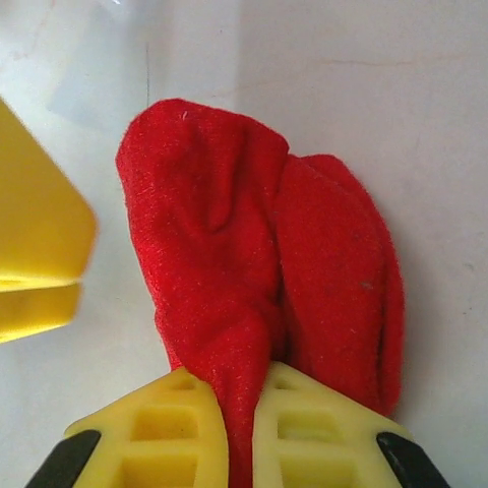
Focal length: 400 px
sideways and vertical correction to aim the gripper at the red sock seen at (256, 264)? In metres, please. To point right at the red sock seen at (256, 264), I need to shift 0.003 m right and 0.031 m up.
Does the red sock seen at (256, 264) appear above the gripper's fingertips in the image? Yes.
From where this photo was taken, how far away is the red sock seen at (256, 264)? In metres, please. Judging by eye, the red sock seen at (256, 264) is 0.084 m from the camera.
